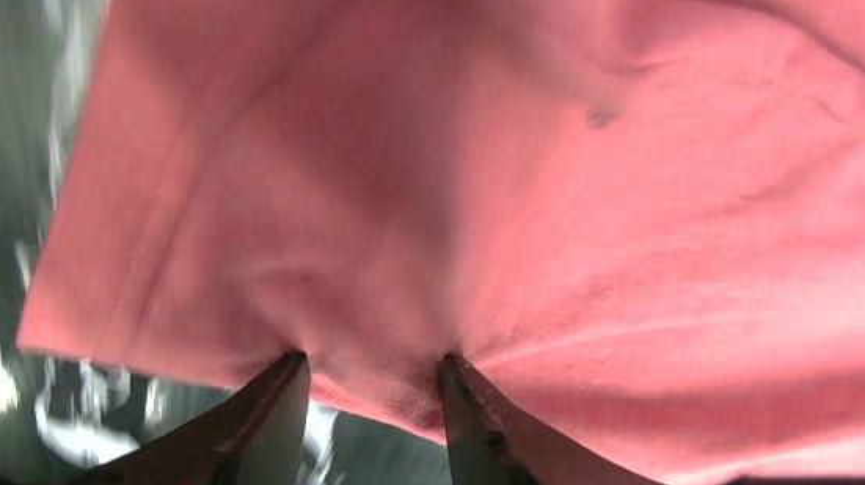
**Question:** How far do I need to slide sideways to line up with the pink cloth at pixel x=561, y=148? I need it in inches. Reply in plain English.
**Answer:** The sideways correction needed to align the end effector with the pink cloth at pixel x=561, y=148 is 1.4 inches right.

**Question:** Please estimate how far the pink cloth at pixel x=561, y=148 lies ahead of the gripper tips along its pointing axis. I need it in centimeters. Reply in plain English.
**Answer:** Moving straight along its axis, the tool tip reaches the level of the pink cloth at pixel x=561, y=148 after 1.2 centimeters.

